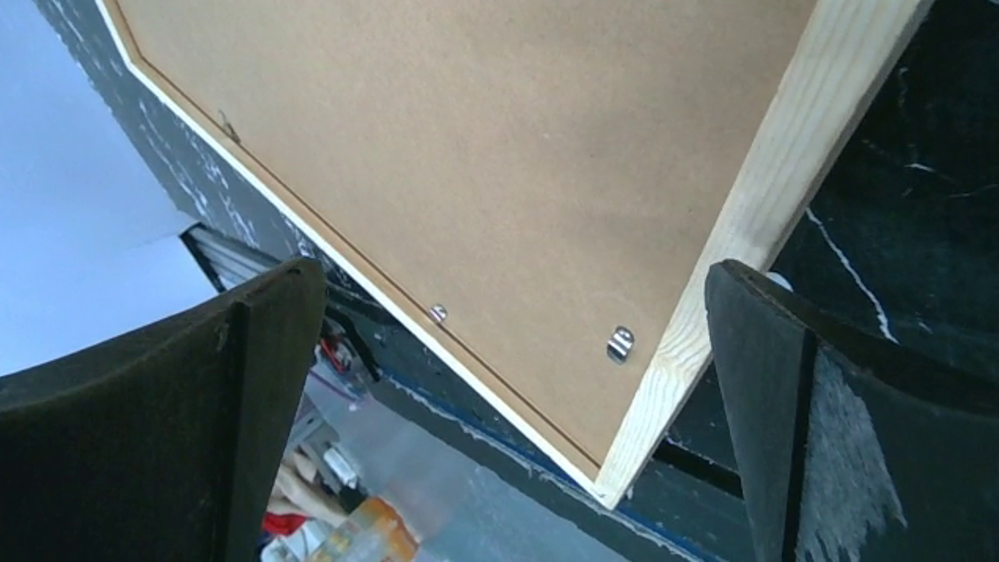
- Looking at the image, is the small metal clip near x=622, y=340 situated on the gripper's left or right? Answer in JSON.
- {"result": "right"}
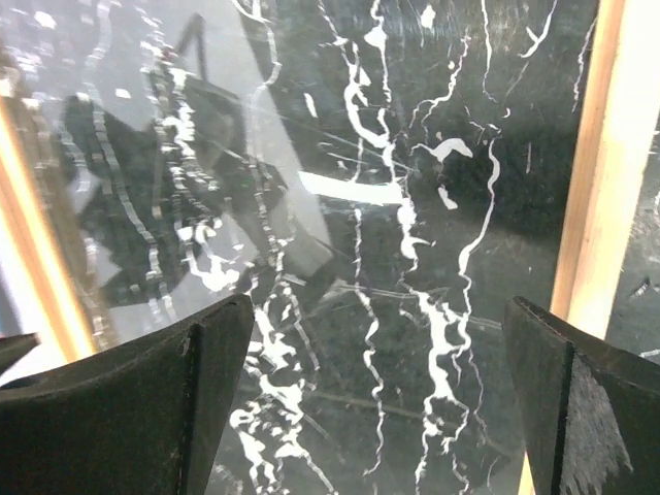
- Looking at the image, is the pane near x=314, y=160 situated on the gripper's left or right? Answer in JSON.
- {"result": "left"}
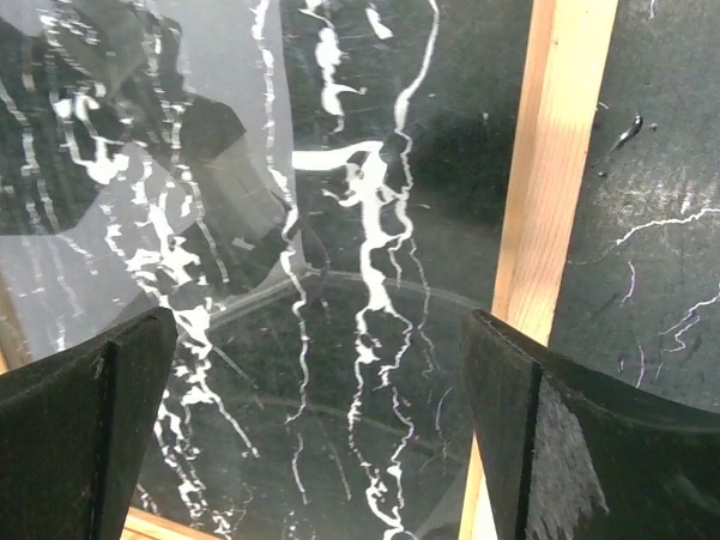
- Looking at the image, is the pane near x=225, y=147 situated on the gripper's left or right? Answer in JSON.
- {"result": "left"}
